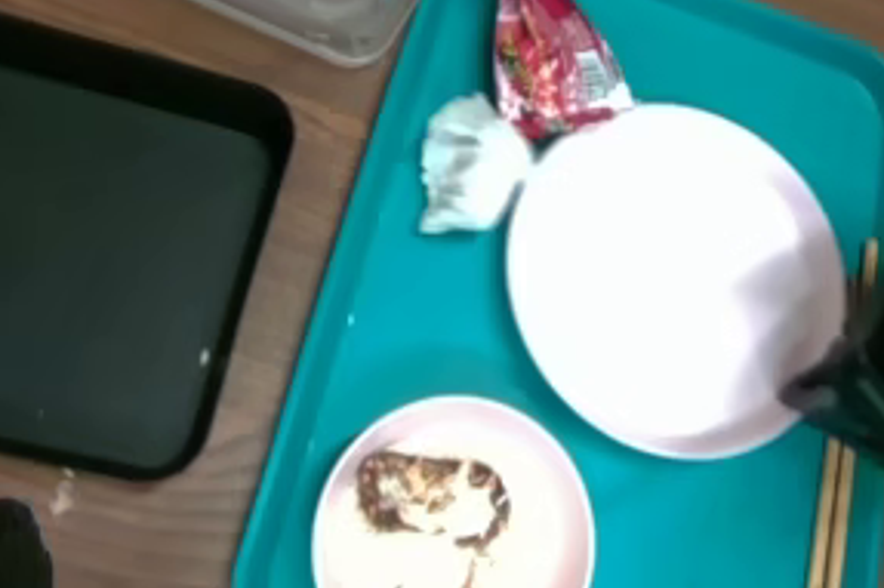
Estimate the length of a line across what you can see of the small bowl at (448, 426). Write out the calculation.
Real size ≈ 12.6 cm
Opposite edges: (312, 547), (592, 547)
Size in pixels = 592 − 312 = 280 px
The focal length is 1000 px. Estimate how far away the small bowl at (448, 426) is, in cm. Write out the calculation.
Distance = focal length × real size ÷ size in pixels = 1000 × 12.6 ÷ 280 = 45.0 cm
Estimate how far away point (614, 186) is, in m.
0.538
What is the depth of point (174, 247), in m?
0.472
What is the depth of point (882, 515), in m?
0.519
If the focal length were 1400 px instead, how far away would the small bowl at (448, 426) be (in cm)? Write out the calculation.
Distance = focal length × real size ÷ size in pixels = 1400 × 12.6 ÷ 280 = 63.0 cm
